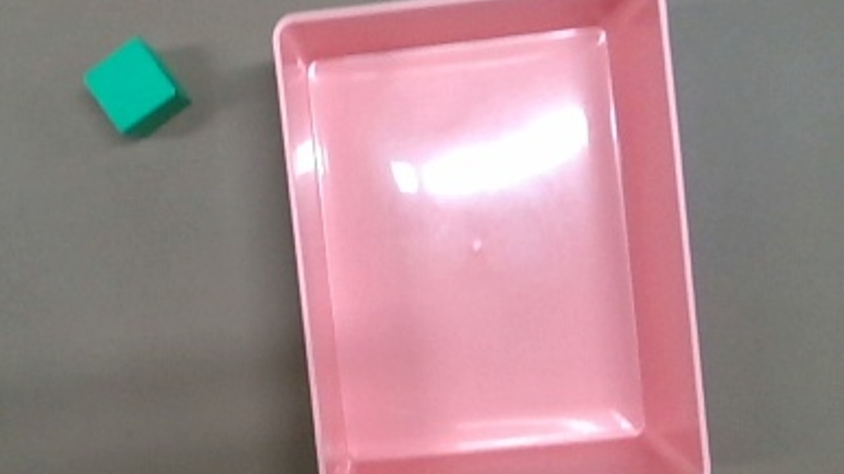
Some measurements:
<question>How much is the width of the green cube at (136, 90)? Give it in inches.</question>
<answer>Around 2.0 inches across.</answer>
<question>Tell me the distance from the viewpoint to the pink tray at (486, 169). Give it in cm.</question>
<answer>Approximately 61.7 centimetres.</answer>
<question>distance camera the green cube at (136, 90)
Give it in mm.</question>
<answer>It's 582 millimetres away.</answer>
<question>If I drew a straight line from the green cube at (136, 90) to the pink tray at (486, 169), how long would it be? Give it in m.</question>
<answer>It comes to 0.254 metres.</answer>
